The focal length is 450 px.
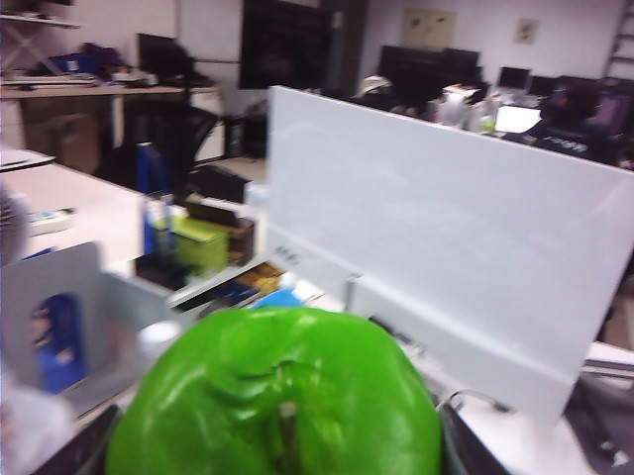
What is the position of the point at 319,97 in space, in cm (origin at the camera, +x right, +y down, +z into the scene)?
(-0.5, -20.4, 66.4)

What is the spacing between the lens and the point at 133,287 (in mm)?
655

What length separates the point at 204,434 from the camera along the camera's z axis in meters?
0.08

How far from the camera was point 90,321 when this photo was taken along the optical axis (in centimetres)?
67.9

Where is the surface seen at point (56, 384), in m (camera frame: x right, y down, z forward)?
(-0.398, 0.223, 0.678)

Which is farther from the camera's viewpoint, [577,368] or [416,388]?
[577,368]

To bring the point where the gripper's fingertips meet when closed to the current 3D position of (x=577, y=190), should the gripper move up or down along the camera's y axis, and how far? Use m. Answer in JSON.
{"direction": "up", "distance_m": 0.084}

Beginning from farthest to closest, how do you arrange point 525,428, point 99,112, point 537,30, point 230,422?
point 537,30 > point 99,112 > point 525,428 > point 230,422

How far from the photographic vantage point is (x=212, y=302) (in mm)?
894

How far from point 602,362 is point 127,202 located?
52.27 inches

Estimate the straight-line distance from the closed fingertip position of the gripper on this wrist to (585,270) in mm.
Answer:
482

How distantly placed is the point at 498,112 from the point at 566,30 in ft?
6.71

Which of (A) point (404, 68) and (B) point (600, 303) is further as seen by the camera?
(A) point (404, 68)

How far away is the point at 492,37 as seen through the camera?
17.596ft

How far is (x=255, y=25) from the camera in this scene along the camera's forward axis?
421.1cm

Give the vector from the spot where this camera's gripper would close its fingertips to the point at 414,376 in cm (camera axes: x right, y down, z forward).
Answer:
(2.9, -0.7, 0.1)

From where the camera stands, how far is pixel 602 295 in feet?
1.57

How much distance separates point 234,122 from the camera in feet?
14.44

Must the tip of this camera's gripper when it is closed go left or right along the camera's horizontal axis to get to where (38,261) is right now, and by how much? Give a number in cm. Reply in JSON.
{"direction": "left", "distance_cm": 35.3}

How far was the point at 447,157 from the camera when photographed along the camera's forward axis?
0.55 meters

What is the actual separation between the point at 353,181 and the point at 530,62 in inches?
222.69

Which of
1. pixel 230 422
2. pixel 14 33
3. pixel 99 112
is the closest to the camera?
pixel 230 422

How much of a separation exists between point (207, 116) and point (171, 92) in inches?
81.68

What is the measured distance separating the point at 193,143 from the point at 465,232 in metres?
1.78

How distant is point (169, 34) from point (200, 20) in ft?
1.13

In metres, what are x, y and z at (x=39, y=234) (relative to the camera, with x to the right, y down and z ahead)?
(-0.717, -0.005, 1.146)

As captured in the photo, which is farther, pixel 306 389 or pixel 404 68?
pixel 404 68
